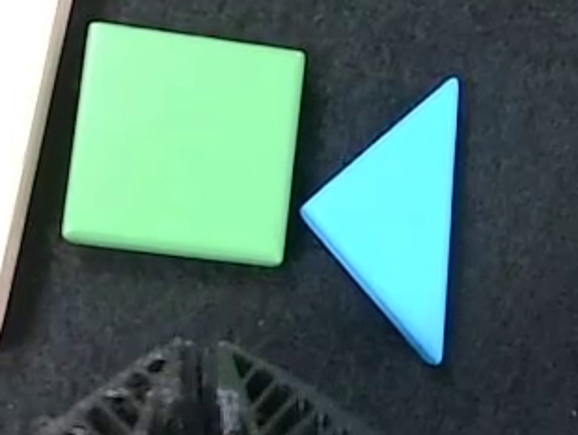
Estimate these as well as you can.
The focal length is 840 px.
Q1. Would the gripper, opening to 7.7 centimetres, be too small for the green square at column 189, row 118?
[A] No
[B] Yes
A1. A

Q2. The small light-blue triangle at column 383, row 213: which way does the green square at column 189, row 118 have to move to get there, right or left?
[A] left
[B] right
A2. B

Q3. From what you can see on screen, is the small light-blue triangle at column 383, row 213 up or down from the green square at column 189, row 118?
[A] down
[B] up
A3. A

